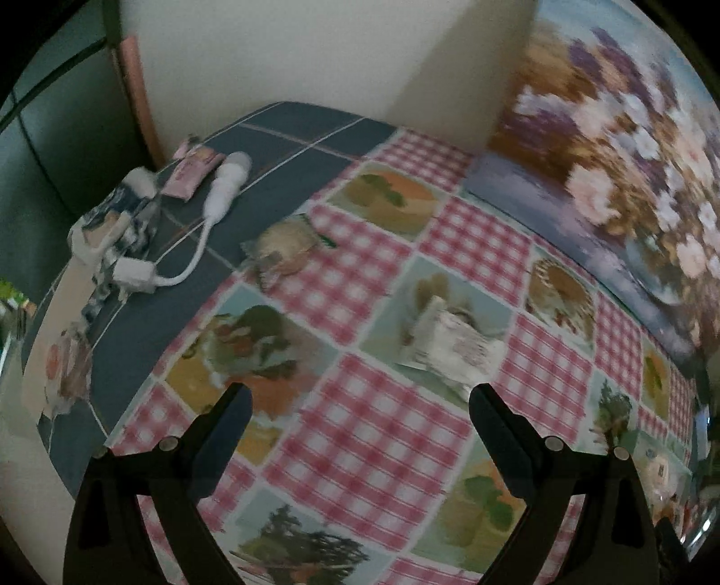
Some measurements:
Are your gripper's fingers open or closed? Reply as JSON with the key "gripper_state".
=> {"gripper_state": "open"}
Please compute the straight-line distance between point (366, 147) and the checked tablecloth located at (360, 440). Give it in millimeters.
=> 387 millimetres
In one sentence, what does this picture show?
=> It shows a black gripper over a tiled table with a checked, food-printed cloth, a few small wrapped items, a white corded device and a floral painting behind.
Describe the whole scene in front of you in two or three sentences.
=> A tabletop with dark blue-grey tiles is partly covered by a red-and-white checked cloth printed with pictures of food. A white wrapped packet and a tan item in clear wrapping lie on or by the cloth, while a white device with a short cable, a pink packet and a patterned cloth item sit on the tiles to the left. A large floral painting leans at the back right, and two black gripper fingers reach in from the bottom.
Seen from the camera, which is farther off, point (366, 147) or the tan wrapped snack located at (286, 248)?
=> point (366, 147)
